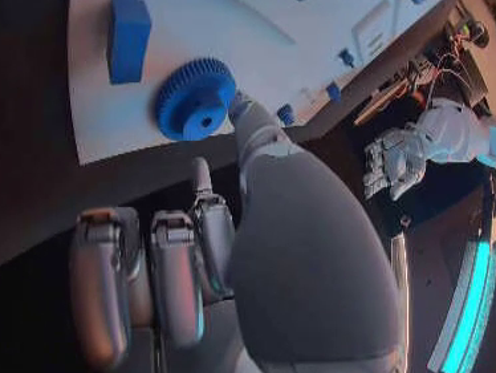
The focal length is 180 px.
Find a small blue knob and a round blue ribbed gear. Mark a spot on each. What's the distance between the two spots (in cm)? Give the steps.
Small blue knob: pixel (285, 113), depth: about 23.4 cm
Round blue ribbed gear: pixel (192, 101), depth: about 10.7 cm
Gap across the image: about 9.4 cm
Depth gap = 23.4 - 10.7 = 12.7 cm
Straight-line distance = sqrt(gap across the image^2 + depth gap^2) = sqrt(9.4^2 + 12.7^2) = 15.8 cm
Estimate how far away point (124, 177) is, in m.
0.156
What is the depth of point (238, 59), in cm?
11.7
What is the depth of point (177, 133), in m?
0.123
